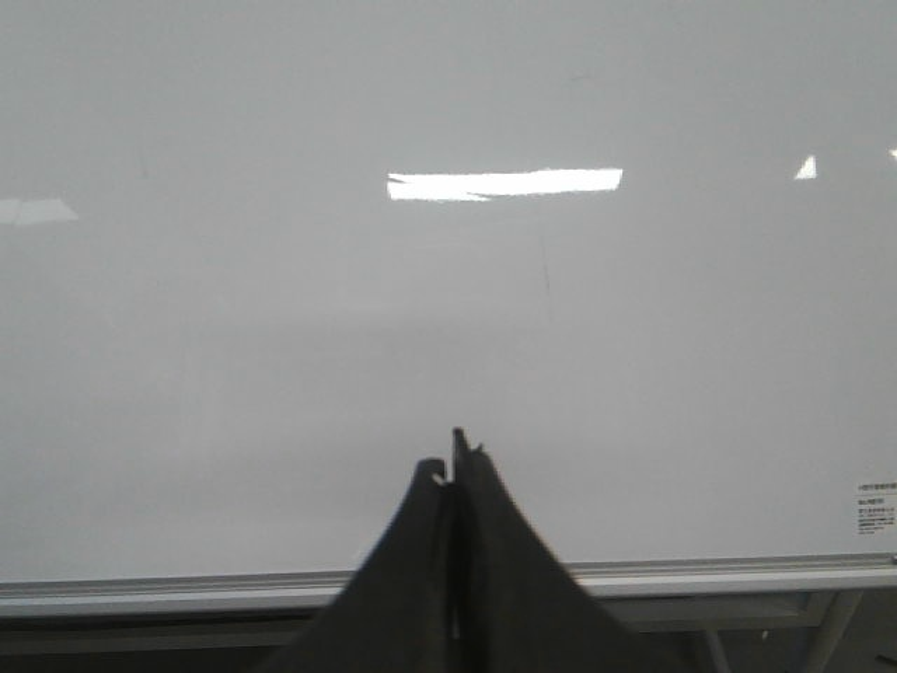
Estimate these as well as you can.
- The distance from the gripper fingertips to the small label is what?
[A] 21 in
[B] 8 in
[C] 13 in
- C
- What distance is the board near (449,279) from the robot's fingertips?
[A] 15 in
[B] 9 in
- B
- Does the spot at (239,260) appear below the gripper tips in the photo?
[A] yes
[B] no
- B
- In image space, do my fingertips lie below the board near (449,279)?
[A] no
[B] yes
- B
